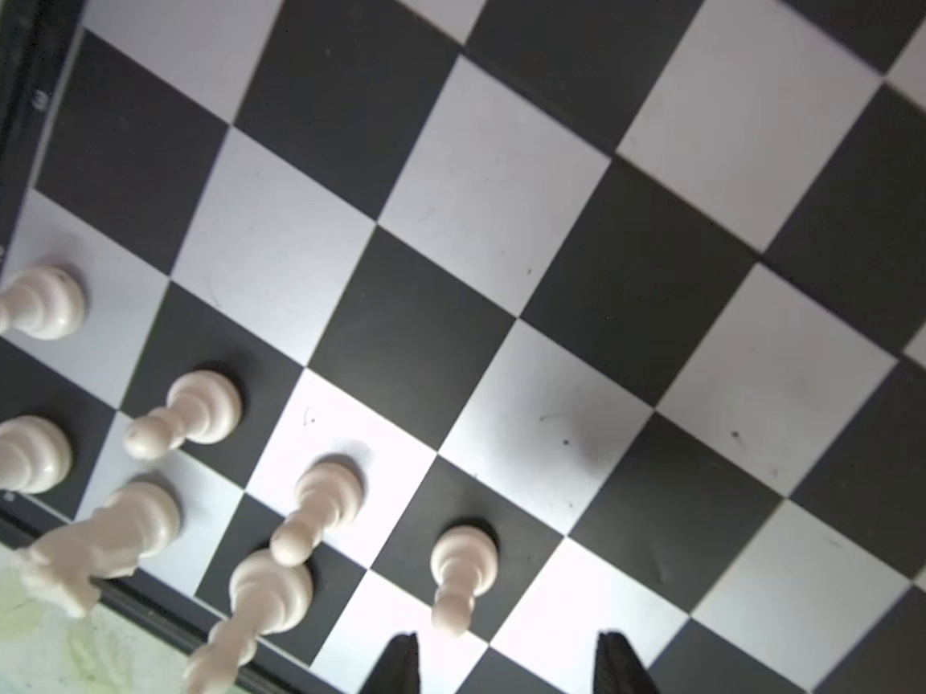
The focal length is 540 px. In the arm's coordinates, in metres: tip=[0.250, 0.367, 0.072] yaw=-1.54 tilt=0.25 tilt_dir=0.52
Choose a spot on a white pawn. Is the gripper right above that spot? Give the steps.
White pawn: pixel (463, 568)
Spot straight below the gripper: (517, 541)
Gap right in the picture: about -0.012 m
Gap up in the picture: about -0.001 m
Picture right, in the arm's axes = (cos(yaw), sin(yaw)) = (cos(-1.54), sin(-1.54)) = (0.031, -1.000)
Picture up, in the arm's axes = (-sin(yaw), cos(yaw)) = (1.000, 0.031)
Move = gap right * picture right + gap up * picture up = -0.012 * (0.031, -1.000) + (-0.001) * (1.000, 0.031) = (-0.001, 0.012) m
Target = tip + move = (0.250, 0.367) + (-0.001, 0.012) = (0.249, 0.379) m
Length of the move = sqrt((-0.001)^2 + 0.012^2) = 0.012 m
Lined up (within 0.02 m)? 0.012 < 0.02, so yes
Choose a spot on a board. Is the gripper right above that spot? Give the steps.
Board: pixel (752, 263)
Spot straight below the gripper: (517, 541)
Gap right in the picture: about 0.047 m
Gap up in the picture: about 0.062 m
Picture right, in the arm's axes = (cos(yaw), sin(yaw)) = (cos(-1.54), sin(-1.54)) = (0.031, -1.000)
Picture up, in the arm's axes = (-sin(yaw), cos(yaw)) = (1.000, 0.031)
Move = gap right * picture right + gap up * picture up = 0.047 * (0.031, -1.000) + 0.062 * (1.000, 0.031) = (0.063, -0.045) m
Target = tip + move = (0.250, 0.367) + (0.063, -0.045) = (0.313, 0.322) m
Length of the move = sqrt(0.063^2 + (-0.045)^2) = 0.077 m
Lined up (within 0.02 m)? 0.077 >= 0.02, so no
